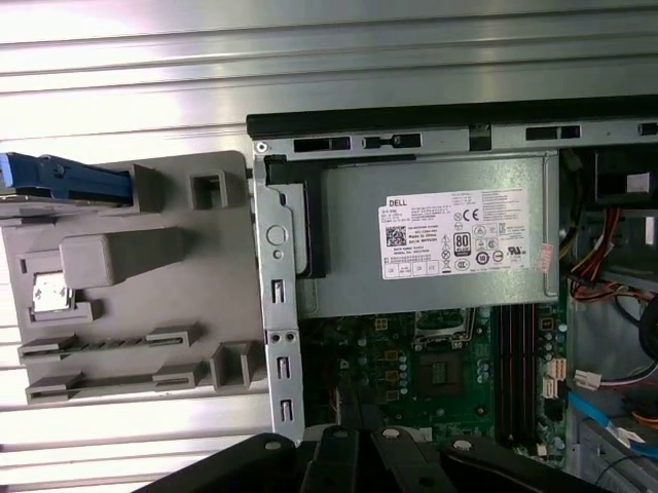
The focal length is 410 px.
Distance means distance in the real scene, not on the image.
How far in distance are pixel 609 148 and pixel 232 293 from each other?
0.956ft

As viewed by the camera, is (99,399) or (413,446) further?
(99,399)

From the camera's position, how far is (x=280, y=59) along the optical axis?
0.349 metres

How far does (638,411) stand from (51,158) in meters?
0.502

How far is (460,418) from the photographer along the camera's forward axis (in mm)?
365

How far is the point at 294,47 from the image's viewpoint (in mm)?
349

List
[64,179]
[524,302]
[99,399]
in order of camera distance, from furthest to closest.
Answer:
[99,399] > [64,179] > [524,302]

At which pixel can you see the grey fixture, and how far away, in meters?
(134, 298), 0.359 meters

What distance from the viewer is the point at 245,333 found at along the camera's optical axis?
0.366m

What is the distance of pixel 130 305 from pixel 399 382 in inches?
9.79

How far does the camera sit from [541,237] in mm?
209

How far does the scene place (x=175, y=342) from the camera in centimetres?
34.3

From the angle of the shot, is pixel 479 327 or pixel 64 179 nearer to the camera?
pixel 64 179

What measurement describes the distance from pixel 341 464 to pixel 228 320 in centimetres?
28.5

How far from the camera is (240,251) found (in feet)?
1.179

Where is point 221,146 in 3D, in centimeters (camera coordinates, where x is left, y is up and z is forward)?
(9.4, 9.3, 35.5)

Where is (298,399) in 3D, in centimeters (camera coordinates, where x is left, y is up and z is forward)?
(1.5, -7.2, 19.9)

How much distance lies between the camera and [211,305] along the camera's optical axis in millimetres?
363
